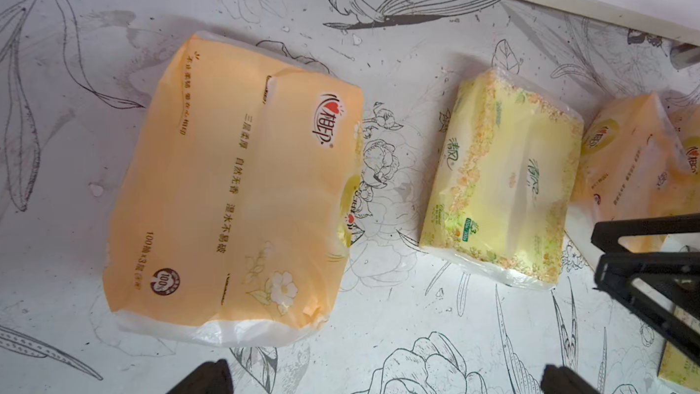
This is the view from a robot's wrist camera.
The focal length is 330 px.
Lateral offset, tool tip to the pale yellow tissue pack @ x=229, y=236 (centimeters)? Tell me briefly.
Just about 7.3 centimeters left.

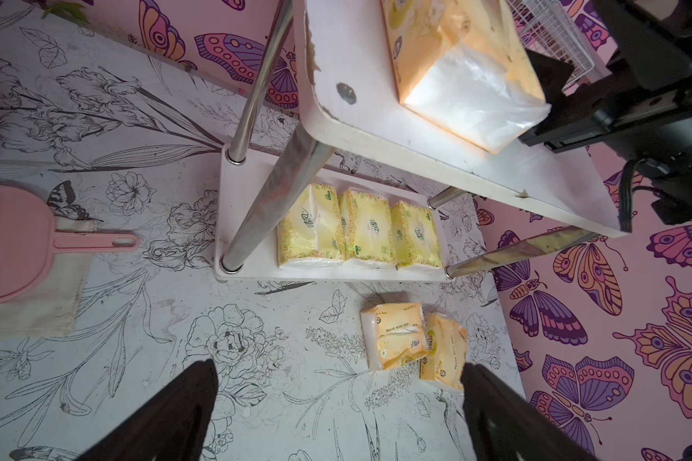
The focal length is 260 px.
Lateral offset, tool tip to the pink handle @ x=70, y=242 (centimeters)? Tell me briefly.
Just about 32.2 centimeters left.

